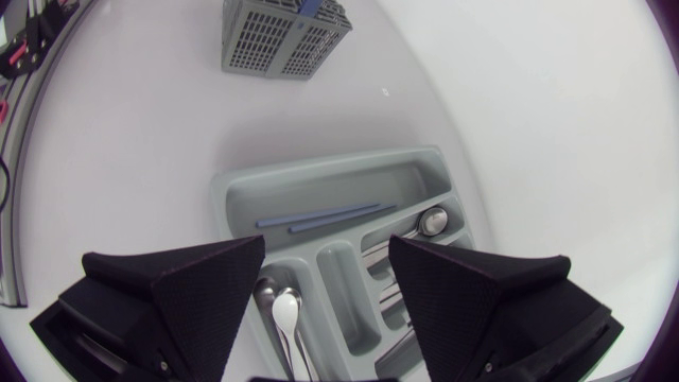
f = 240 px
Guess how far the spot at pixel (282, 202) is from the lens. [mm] 262 mm.
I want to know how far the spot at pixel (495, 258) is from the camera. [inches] 2.2 in.
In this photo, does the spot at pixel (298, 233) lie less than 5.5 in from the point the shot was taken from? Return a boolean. False
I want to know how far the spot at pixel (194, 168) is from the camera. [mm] 224 mm.
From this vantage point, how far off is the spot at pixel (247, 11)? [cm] 20.4 cm.
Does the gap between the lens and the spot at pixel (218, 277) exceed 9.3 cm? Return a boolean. False
